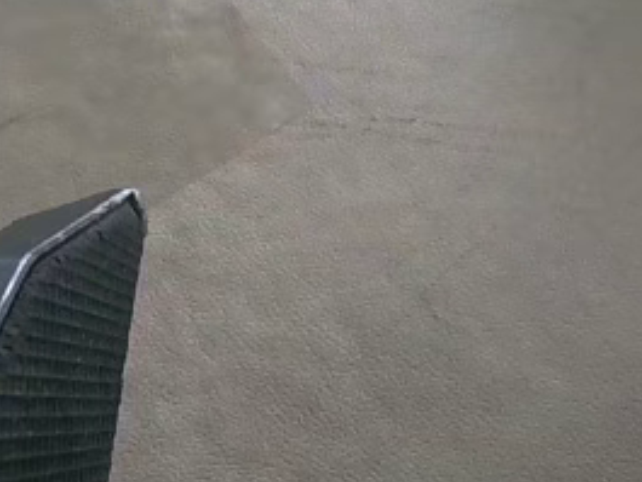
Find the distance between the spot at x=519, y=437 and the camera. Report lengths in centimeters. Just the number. 11.2
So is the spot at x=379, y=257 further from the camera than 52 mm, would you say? Yes.
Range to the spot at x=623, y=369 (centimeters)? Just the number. 11.4
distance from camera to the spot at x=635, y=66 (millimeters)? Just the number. 139
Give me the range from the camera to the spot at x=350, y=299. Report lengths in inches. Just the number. 4.8
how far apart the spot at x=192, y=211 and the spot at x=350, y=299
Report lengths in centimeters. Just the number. 2.5
